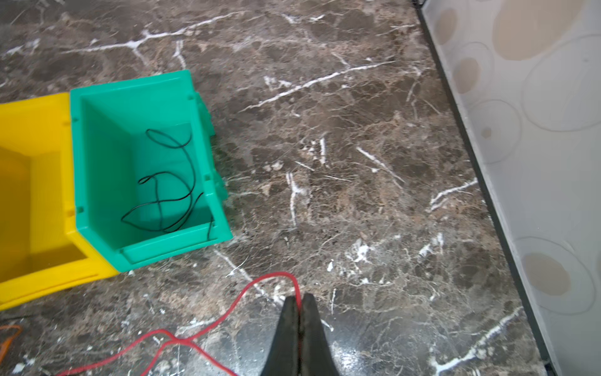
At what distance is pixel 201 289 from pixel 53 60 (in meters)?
0.382

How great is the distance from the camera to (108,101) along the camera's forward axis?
9.01 inches

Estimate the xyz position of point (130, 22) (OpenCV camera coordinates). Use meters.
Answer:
(-0.273, -0.247, 0.337)

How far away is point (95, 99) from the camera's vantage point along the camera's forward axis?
0.727 ft

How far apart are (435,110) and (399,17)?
0.613ft

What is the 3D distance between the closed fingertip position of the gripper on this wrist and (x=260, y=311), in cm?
19.0

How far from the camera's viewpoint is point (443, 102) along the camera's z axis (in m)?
0.352

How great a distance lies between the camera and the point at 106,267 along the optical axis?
0.214 m

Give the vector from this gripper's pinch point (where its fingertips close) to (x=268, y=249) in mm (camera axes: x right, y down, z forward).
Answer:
(-41, 27, 178)

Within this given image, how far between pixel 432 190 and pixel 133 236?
397mm

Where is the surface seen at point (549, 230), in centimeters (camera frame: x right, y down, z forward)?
(36.2, 6.0, 30.4)

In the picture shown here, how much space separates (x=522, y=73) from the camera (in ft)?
1.021

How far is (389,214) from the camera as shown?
11.73 inches

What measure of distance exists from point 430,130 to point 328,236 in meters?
0.232

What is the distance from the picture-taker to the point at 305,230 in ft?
0.926

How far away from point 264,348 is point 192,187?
20.6cm

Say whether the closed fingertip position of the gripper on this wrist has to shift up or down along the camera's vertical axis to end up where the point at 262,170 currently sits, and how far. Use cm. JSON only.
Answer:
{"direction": "up", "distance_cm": 7.2}

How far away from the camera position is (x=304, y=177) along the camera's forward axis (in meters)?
0.300

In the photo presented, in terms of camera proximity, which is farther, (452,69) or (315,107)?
(452,69)

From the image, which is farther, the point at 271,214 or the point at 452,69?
the point at 452,69

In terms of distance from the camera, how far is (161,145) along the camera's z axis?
28.7cm

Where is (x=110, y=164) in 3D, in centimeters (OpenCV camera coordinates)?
(-20.9, -2.2, 23.1)

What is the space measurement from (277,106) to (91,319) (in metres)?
0.336

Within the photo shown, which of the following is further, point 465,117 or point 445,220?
point 465,117

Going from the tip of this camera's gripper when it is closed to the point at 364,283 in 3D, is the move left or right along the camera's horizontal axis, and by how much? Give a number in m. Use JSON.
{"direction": "right", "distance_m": 0.085}

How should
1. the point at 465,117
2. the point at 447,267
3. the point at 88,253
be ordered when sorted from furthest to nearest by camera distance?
1. the point at 465,117
2. the point at 447,267
3. the point at 88,253

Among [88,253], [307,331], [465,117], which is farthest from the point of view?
[465,117]
